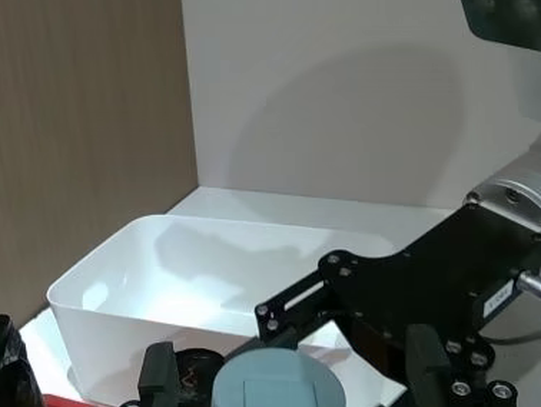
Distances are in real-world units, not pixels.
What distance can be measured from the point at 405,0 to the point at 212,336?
579 mm

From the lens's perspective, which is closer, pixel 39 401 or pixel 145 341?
pixel 39 401

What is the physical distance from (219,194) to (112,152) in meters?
0.257

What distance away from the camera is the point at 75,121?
713 millimetres

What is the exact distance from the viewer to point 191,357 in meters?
0.339

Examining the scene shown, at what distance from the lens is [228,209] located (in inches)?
37.09

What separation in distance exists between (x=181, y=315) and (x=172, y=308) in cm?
1.6

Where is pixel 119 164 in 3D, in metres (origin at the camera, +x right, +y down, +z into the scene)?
(-0.218, -0.057, 0.814)

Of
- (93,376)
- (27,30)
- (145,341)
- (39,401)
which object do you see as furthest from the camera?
(27,30)

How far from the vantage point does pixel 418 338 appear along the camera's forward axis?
18.3cm

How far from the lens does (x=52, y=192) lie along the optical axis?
0.690 meters

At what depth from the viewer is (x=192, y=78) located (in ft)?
3.153

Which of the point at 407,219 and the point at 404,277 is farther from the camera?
the point at 407,219

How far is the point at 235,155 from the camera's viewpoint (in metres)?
0.986

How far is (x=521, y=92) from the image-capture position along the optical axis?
0.258 metres

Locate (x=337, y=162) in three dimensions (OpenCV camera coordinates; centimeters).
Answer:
(11.0, -6.8, 92.9)

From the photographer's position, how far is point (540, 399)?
979 millimetres

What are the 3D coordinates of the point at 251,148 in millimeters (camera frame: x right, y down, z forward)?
(-33, -96, 971)

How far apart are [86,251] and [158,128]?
0.778 ft

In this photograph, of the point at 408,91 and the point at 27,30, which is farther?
the point at 408,91

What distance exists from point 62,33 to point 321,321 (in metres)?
0.563

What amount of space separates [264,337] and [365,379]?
22.6 centimetres

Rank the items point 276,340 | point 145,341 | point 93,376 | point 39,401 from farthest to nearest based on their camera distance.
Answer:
point 93,376, point 145,341, point 39,401, point 276,340
